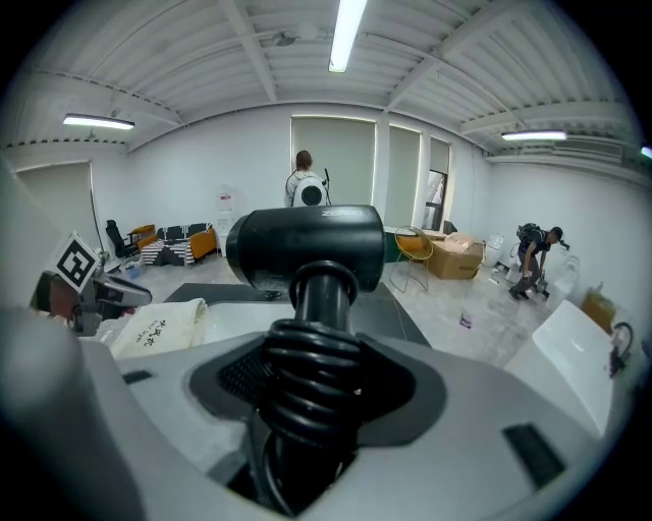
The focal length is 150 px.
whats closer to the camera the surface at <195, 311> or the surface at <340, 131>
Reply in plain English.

Between the surface at <195, 311> and the surface at <340, 131>, the one that comes first in depth is the surface at <195, 311>.

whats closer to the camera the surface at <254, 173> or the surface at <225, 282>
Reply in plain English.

Between the surface at <254, 173> and the surface at <225, 282>, the one that comes first in depth is the surface at <225, 282>.

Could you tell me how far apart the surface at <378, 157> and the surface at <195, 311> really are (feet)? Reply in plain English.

The distance separating the surface at <378, 157> and the surface at <195, 311> is roughly 10.6 feet.

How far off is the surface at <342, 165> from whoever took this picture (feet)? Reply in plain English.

Seen from the camera, the surface at <342, 165> lies at a depth of 8.2 feet.

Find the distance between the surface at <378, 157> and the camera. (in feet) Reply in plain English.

In camera coordinates, the surface at <378, 157> has a depth of 7.8 feet.

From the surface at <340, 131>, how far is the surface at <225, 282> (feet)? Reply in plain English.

The distance of the surface at <340, 131> from the surface at <225, 282> is about 10.1 feet.

